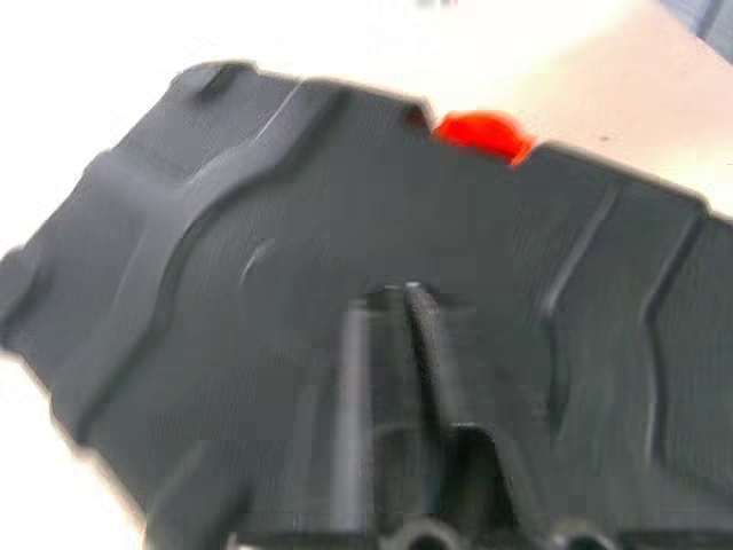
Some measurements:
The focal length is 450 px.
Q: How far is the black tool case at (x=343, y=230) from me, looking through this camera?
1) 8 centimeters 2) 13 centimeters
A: 2) 13 centimeters
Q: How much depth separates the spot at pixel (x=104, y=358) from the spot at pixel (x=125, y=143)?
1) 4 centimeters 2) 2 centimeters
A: 1) 4 centimeters
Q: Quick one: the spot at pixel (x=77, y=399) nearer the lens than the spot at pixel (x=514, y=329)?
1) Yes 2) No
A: 2) No
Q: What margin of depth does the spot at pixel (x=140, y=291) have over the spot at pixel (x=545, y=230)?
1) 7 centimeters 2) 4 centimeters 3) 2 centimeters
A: 2) 4 centimeters
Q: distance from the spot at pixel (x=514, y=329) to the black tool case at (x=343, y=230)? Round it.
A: 5 centimeters
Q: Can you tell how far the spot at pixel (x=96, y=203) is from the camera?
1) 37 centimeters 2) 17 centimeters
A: 2) 17 centimeters
